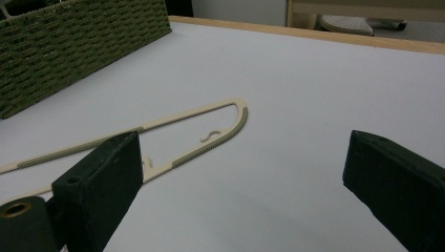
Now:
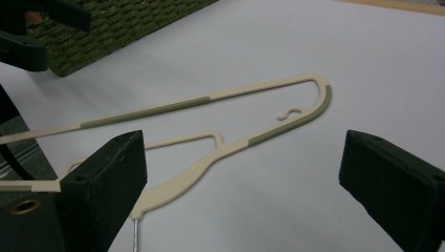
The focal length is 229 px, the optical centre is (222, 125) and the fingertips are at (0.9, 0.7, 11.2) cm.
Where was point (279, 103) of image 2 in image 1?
[203, 127]
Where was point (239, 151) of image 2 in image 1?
[164, 173]
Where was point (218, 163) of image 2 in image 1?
[145, 186]
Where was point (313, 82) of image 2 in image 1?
[234, 105]
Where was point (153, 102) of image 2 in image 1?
[91, 136]
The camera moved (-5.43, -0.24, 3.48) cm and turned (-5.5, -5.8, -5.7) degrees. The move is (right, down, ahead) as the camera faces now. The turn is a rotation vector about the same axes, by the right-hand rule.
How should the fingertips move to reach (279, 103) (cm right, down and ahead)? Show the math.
In image 1: (203, 127)
Lens distortion: small
Without the rotation = (203, 127) rotated by (5.5, 5.8, 5.7) degrees = (227, 104)
Shift in x = 227 − 279 = -52 px
Pixels from centre = 227 − 222 = 5 px
Depth = (focal length × move right − pixels from centre × move ahead) / shift = (229 × (-5.43) − 5 × 3.48) / (-52) = (-1243.47 − 17.4) / (-52) = -1260.87 / (-52) = 24.2 cm
Right of the camera = (x − centre x) × depth / focal length = (279 − 222) × 24.2 / 229 = 6.0 cm
Down from the camera = (y − centre y) × depth / focal length = (103 − 125) × 24.2 / 229 = -2.3 cm
From the fingertips = (right, down, depth) − fingertips = (6.0, -2.3, 24.2) − (0.9, 0.7, 11.2) = (5.1, -3.0, 13.0) cm
Between the fingers? no
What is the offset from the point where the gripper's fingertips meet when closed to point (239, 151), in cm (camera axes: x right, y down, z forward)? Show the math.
In image 1: (164, 173)
Lens distortion: small
Without the rotation = (164, 173) rotated by (5.5, 5.8, 5.7) degrees = (186, 145)
Shift in x = 186 − 239 = -53 px
Pixels from centre = 186 − 222 = -36 px
Depth = (focal length × move right − pixels from centre × move ahead) / shift = (229 × (-5.43) − (-36) × 3.48) / (-53) = (-1243.47 − (-125.28)) / (-53) = -1118.19 / (-53) = 21.1 cm
Right of the camera = (x − centre x) × depth / focal length = (239 − 222) × 21.1 / 229 = 1.6 cm
Down from the camera = (y − centre y) × depth / focal length = (151 − 125) × 21.1 / 229 = 2.4 cm
From the fingertips = (right, down, depth) − fingertips = (1.6, 2.4, 21.1) − (0.9, 0.7, 11.2) = (0.7, 1.7, 9.9) cm
Between the fingers? no
